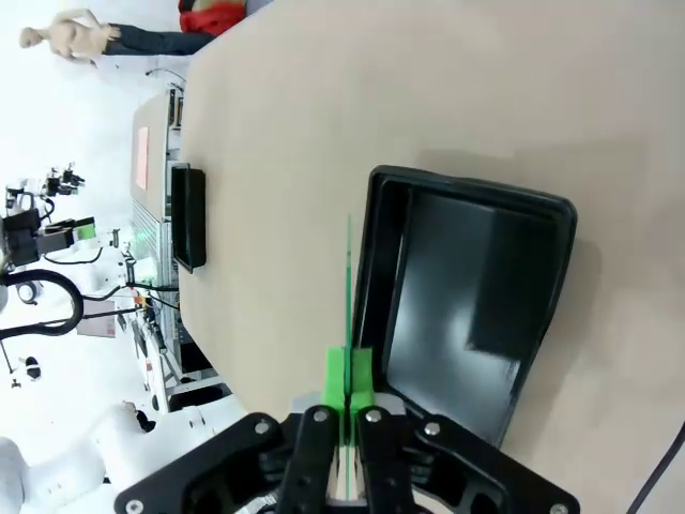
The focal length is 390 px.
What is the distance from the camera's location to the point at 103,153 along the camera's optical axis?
2.58 m

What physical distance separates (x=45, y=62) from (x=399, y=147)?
130.00 inches

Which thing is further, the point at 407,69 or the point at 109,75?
the point at 109,75

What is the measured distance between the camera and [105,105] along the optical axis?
8.137 ft

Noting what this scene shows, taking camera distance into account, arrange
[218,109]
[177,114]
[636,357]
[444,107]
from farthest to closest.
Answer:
[177,114] > [218,109] > [444,107] > [636,357]

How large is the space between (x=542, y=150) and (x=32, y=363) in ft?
9.00

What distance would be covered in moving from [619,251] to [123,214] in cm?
330.9

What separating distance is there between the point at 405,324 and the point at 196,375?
2.88 m

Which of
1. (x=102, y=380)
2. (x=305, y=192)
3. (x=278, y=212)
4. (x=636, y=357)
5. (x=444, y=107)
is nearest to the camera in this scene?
(x=636, y=357)

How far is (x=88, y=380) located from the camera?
267.6 cm

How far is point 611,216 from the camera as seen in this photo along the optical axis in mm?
161

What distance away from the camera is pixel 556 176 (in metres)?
0.18

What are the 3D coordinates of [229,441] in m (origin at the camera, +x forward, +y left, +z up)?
(0.091, 0.030, -0.046)

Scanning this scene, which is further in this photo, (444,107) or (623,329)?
(444,107)

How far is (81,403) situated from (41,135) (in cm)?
226.1

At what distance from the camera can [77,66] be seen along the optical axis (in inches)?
87.28

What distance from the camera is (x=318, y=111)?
34.7 centimetres

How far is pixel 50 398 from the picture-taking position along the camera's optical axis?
246.5 cm

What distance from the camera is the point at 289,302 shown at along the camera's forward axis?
422mm

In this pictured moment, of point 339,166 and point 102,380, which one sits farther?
point 102,380

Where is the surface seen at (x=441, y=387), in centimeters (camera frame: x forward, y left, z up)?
(26.0, -7.1, -8.6)

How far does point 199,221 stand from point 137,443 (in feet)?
1.57

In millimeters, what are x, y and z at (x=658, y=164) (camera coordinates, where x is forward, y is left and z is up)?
(136, -155, 50)
